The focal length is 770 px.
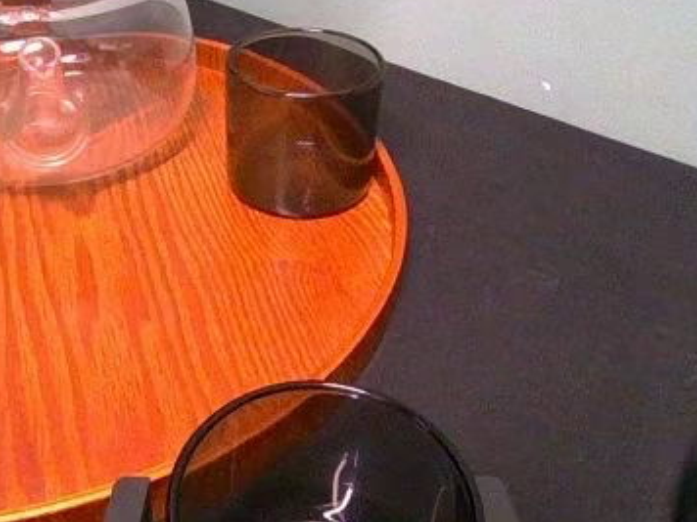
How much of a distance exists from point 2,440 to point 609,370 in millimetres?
203

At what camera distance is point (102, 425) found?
0.764 ft

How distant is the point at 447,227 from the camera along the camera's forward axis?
33.9 cm

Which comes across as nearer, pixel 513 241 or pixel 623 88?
pixel 513 241

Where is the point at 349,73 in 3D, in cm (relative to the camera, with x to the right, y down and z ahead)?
(0.0, -8.2, 34.1)

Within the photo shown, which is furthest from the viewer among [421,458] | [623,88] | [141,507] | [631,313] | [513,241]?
[623,88]

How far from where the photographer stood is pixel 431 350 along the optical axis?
27.8cm

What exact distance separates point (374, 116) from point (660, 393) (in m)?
0.150

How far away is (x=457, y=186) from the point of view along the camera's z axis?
366 millimetres

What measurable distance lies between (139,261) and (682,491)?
0.203 m

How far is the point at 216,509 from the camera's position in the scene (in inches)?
7.32

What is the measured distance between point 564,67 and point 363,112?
167 mm

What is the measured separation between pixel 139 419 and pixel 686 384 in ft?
0.609

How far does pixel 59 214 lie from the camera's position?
1.042 ft

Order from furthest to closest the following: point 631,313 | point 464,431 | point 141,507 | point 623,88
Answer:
point 623,88, point 631,313, point 464,431, point 141,507

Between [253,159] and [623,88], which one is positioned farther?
[623,88]

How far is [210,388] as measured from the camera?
24.9 centimetres

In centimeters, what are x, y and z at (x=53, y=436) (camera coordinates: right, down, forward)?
(-9.0, 5.4, 22.8)

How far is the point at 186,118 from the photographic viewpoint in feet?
1.278

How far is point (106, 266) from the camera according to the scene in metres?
0.293

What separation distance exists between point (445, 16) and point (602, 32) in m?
0.090

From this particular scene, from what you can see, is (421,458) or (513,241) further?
(513,241)

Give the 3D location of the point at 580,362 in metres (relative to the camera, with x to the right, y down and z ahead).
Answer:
(0.081, 0.036, 0.280)
